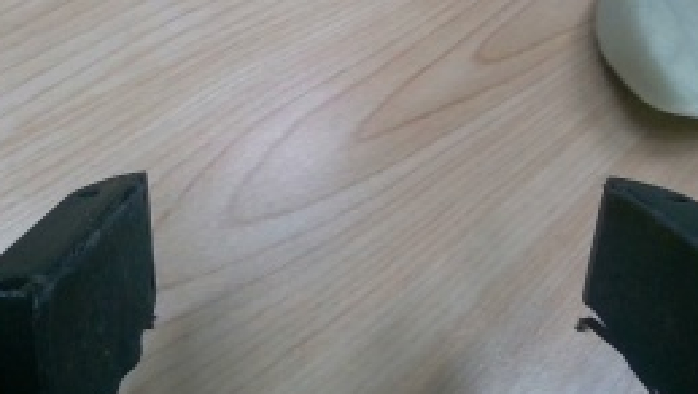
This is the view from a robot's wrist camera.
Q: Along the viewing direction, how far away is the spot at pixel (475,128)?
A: The depth of the spot at pixel (475,128) is 157 millimetres.
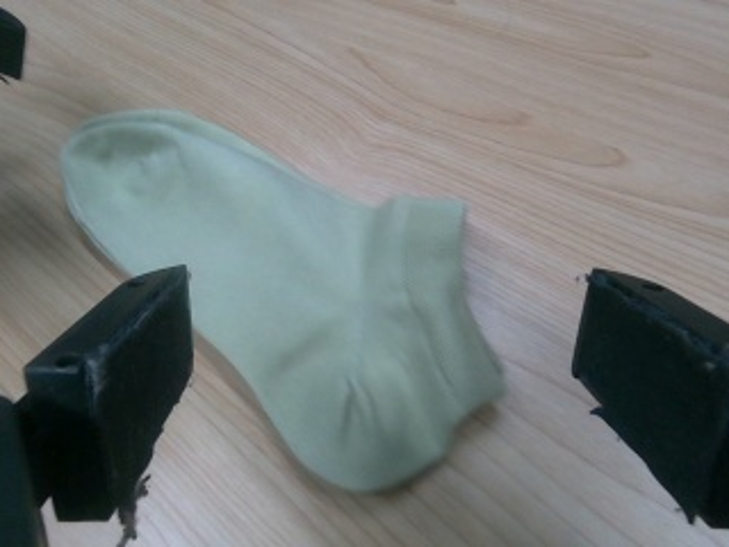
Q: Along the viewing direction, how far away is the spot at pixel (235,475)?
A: The depth of the spot at pixel (235,475) is 150 millimetres.
